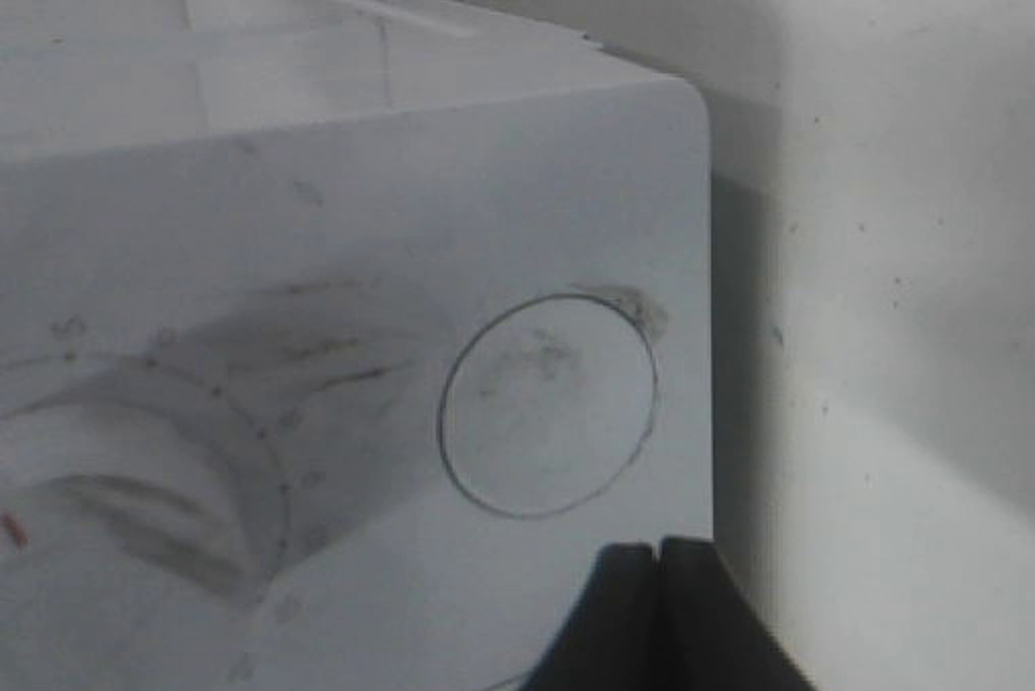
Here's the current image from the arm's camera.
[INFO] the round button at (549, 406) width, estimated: 4 centimetres.
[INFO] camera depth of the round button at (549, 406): 15 centimetres.
